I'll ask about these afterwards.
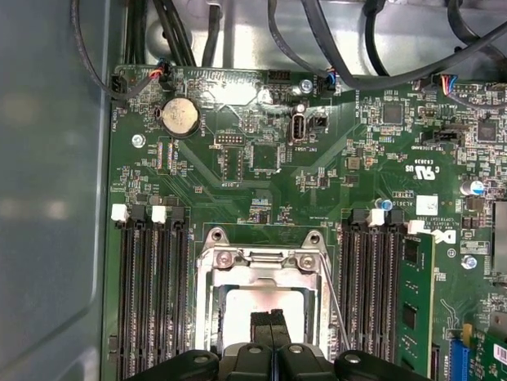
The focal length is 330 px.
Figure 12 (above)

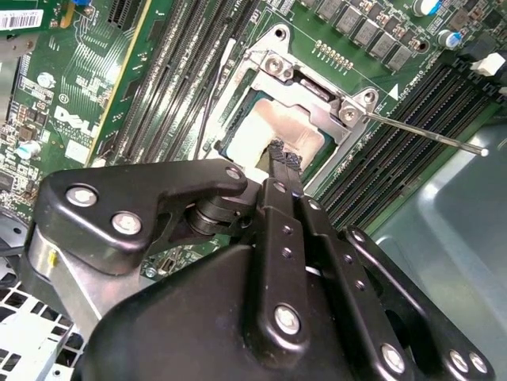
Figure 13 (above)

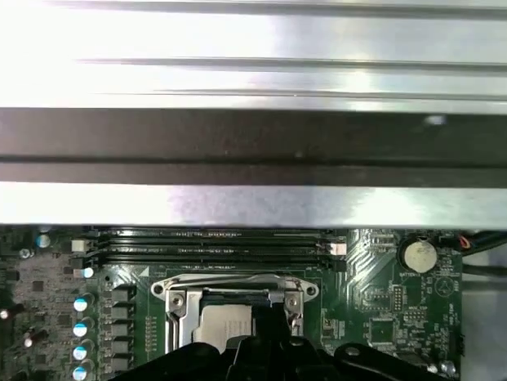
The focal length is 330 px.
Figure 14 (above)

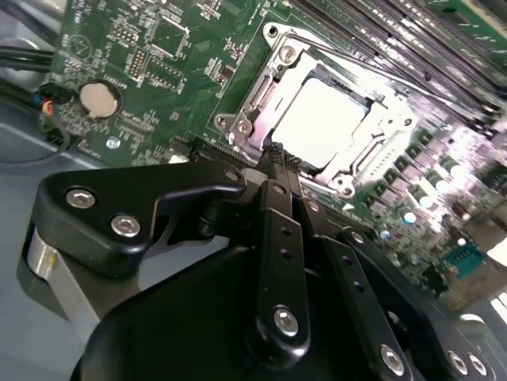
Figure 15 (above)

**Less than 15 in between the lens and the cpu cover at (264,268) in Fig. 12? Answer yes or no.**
yes

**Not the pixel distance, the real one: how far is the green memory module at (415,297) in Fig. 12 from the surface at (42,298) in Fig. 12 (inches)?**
6.8

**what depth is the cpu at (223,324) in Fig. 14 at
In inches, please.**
7.5

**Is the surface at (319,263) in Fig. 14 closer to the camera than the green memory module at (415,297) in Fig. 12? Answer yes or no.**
no

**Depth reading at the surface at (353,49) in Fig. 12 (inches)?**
8.0

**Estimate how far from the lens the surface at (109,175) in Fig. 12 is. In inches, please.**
7.2

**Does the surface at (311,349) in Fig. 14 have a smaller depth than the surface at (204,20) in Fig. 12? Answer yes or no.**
yes

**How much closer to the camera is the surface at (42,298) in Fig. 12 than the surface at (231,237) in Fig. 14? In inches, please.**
2.6

